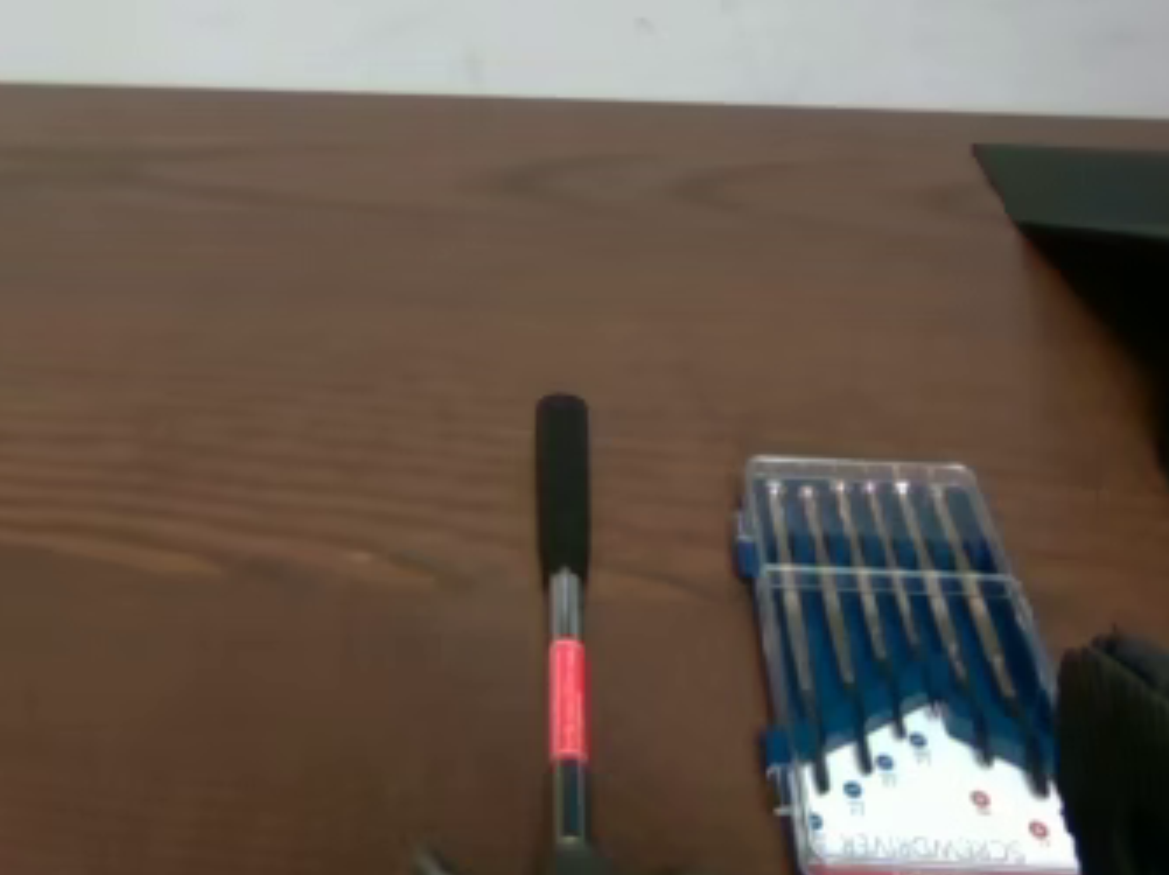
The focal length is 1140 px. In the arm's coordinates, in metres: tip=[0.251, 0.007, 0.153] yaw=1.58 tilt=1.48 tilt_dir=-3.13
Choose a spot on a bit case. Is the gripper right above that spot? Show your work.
Bit case: pixel (908, 673)
Going straight down, the gripper lands: below the picture
Offset right in the picture ≈ 0.101 m
Offset up in the picture ≈ 0.129 m
Picture right, in the arm's axes = (cos(yaw), sin(yaw)) = (cos(1.58), sin(1.58)) = (-0.009, 1.000)
Picture up, in the arm's axes = (-sin(yaw), cos(yaw)) = (-1.000, -0.009)
Move = offset right * picture right + offset up * picture up = 0.101 * (-0.009, 1.000) + 0.129 * (-1.000, -0.009) = (-0.130, 0.100) m
New position = tip + move = (0.251, 0.007) + (-0.130, 0.100) = (0.121, 0.107) m
Distance to move = sqrt((-0.130)^2 + 0.100^2) = 0.164 m
Lined up (within 0.02 m)? 0.164 >= 0.02, so no
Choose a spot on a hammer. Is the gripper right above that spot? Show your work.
Hammer: pixel (565, 491)
Going straight down, the gripper lands: below the picture
Offset right in the picture ≈ 0.018 m
Offset up in the picture ≈ 0.203 m
Picture right, in the arm's axes = (cos(yaw), sin(yaw)) = (cos(1.58), sin(1.58)) = (-0.009, 1.000)
Picture up, in the arm's axes = (-sin(yaw), cos(yaw)) = (-1.000, -0.009)
Move = offset right * picture right + offset up * picture up = 0.018 * (-0.009, 1.000) + 0.203 * (-1.000, -0.009) = (-0.203, 0.016) m
New position = tip + move = (0.251, 0.007) + (-0.203, 0.016) = (0.048, 0.023) m
Distance to move = sqrt((-0.203)^2 + 0.016^2) = 0.204 m
Lined up (within 0.02 m)? 0.204 >= 0.02, so no
